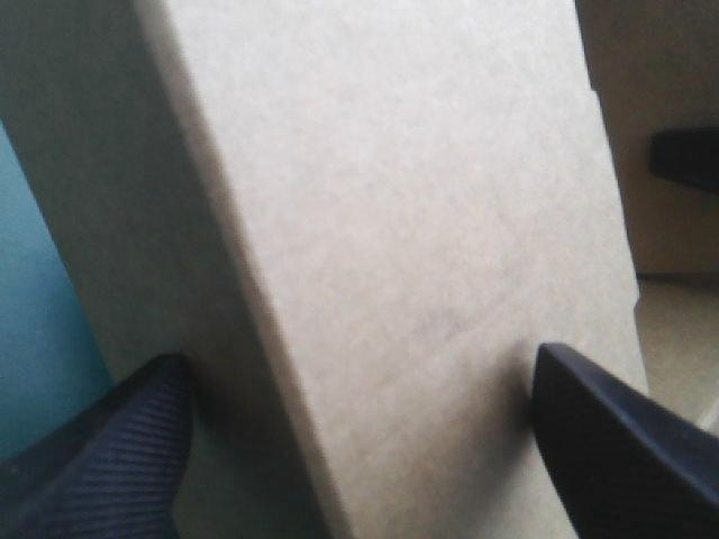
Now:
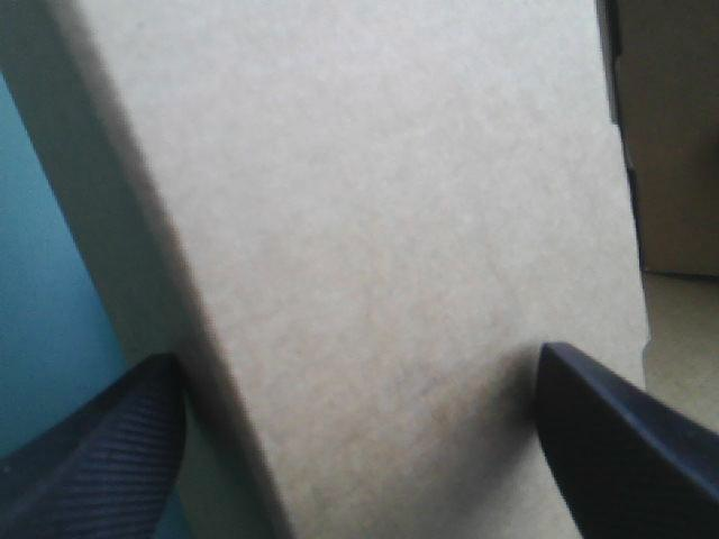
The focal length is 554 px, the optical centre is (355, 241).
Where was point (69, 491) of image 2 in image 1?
on the gripper
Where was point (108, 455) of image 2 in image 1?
on the gripper
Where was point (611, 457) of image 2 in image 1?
on the gripper
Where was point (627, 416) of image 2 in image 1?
on the gripper
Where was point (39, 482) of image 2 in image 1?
on the gripper
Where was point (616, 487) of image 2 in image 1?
on the gripper
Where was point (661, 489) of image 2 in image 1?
on the gripper
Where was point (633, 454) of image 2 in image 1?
on the gripper
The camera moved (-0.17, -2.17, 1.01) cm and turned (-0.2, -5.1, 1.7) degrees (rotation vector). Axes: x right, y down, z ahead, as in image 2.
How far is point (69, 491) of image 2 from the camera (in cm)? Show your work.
Same point in image 1: it moves with the camera, so can't triangulate
Estimated depth ≈ 7.6 cm
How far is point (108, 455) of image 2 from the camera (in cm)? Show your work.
Same point in image 1: it moves with the camera, so can't triangulate
Estimated depth ≈ 8.7 cm
